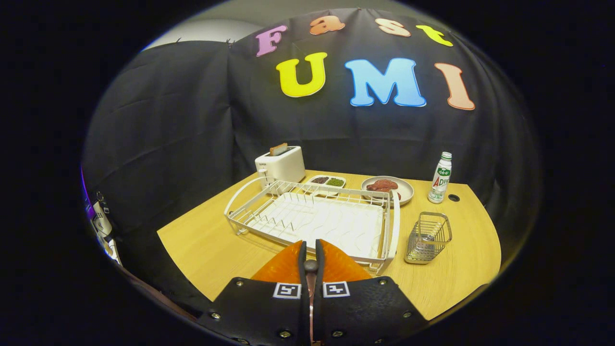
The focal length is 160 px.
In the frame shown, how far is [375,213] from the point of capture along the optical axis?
41.5 cm

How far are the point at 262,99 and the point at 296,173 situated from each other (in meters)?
0.56

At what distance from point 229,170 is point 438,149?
3.847 feet

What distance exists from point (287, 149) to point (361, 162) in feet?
1.14

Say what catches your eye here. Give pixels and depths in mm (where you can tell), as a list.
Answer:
- basket (428, 238)
- table (206, 244): 321 mm
- spoon (311, 266)
- glossy white toaster (281, 166): 552 mm
- white bottle (441, 179): 373 mm
- plate (405, 193): 498 mm

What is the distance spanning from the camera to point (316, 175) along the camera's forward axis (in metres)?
0.73

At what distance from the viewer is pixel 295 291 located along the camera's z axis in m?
0.06

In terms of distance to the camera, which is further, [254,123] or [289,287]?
[254,123]

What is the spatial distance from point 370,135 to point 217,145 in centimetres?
85.4

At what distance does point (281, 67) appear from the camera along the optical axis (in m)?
0.65

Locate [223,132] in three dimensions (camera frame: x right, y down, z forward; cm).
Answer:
(-54.9, -33.0, 82.5)

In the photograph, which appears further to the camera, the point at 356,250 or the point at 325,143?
the point at 325,143

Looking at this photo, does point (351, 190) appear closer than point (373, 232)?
No

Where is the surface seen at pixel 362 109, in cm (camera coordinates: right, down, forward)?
(22.5, -35.1, 60.5)

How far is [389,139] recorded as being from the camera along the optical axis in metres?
0.60

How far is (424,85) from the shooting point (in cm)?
41.7

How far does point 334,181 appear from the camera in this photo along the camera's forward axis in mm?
651

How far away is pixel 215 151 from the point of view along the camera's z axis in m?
0.82
